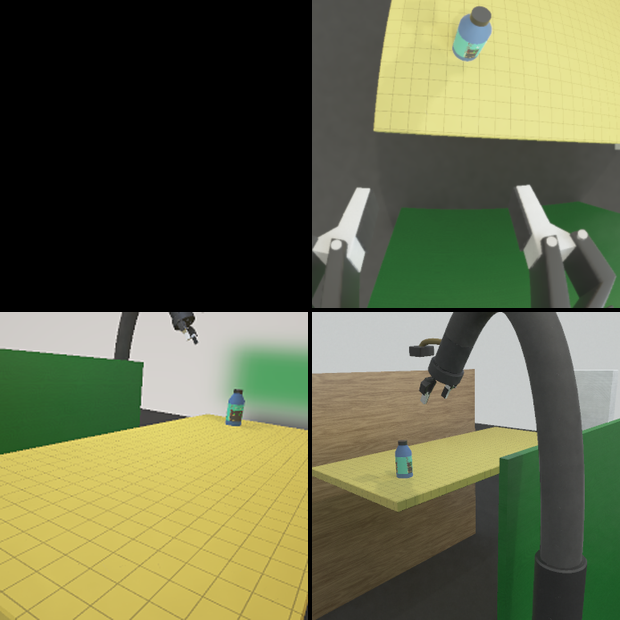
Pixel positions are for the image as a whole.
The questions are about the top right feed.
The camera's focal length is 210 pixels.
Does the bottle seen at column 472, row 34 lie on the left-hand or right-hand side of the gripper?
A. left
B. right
B
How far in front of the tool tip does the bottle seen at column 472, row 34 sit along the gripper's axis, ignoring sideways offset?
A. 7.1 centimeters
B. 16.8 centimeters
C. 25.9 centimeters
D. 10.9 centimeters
C
